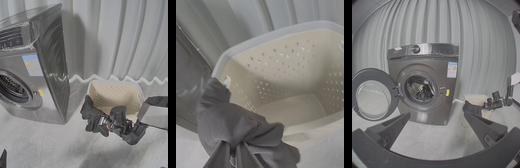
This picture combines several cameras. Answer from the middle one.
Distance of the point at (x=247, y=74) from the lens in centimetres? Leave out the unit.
34.2
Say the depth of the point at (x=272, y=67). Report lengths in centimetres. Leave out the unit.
34.4
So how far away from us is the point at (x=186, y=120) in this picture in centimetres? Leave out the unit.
22.2
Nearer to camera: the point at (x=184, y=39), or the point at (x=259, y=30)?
point at (x=184, y=39)
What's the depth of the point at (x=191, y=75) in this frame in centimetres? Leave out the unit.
31.1
